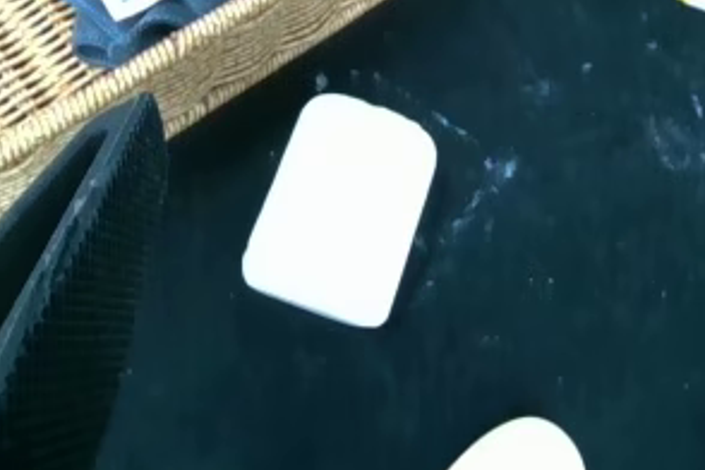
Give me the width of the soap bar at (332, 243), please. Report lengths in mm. 58mm
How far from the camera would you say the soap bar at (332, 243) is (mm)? 297mm
